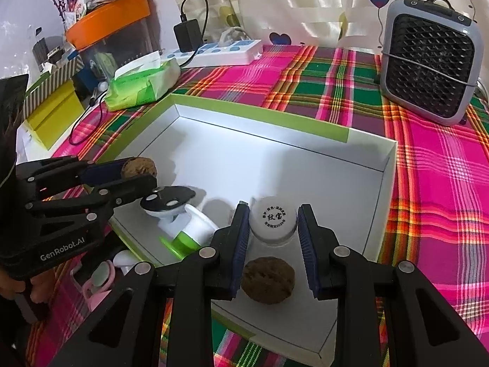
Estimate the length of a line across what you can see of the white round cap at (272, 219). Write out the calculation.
Real size ≈ 2.7 cm
Edges: (272, 196), (272, 244)
Apparent size = 244 − 196 = 48 px
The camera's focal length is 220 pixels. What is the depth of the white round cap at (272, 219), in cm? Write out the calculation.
Depth = focal length × real size / apparent size = 220 × 2.7 / 48 = 12.4 cm
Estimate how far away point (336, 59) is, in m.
0.339
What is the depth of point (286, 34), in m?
0.391
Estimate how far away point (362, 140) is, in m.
0.151
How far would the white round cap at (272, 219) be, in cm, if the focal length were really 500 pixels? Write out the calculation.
Depth = focal length × real size / apparent size = 500 × 2.7 / 48 = 28.1 cm
